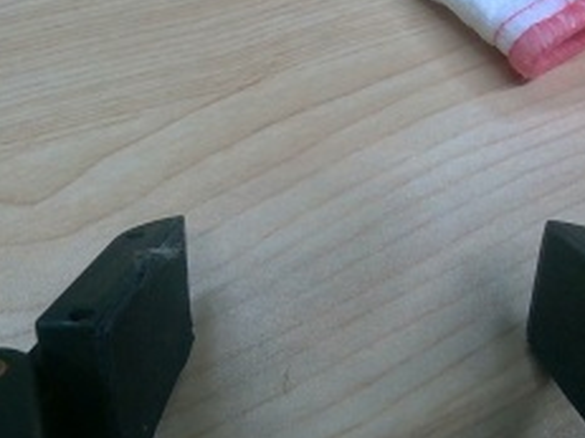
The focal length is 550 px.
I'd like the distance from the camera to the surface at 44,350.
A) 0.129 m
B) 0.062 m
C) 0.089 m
B
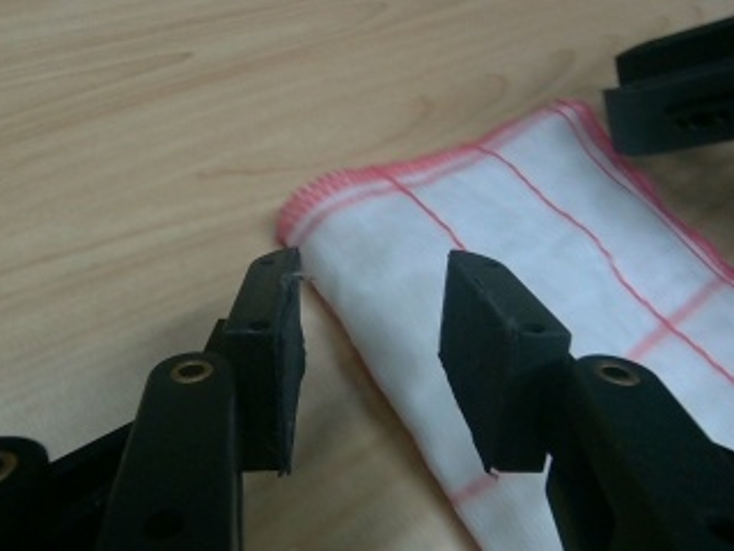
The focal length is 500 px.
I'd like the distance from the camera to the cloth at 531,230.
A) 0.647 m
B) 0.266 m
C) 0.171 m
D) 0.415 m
C
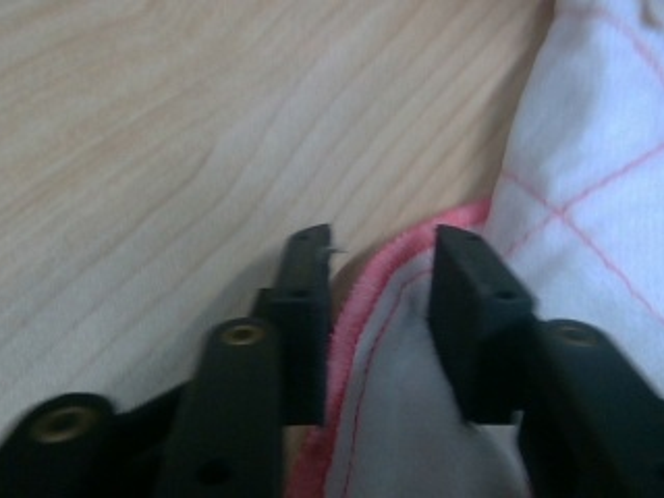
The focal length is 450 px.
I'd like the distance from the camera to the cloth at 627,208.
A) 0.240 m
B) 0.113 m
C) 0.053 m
B
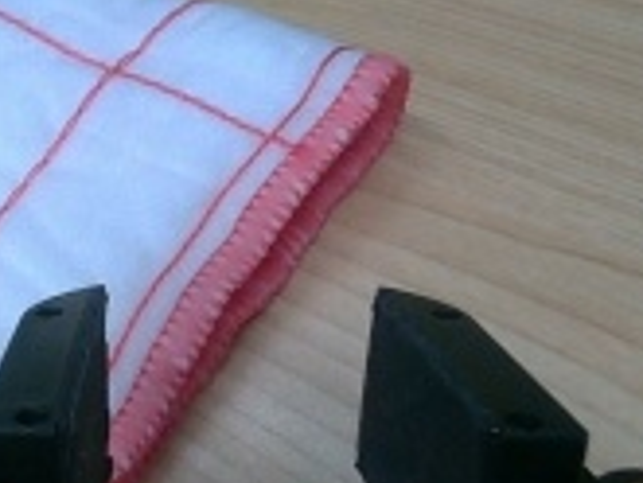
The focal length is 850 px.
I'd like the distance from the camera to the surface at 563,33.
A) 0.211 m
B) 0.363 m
A
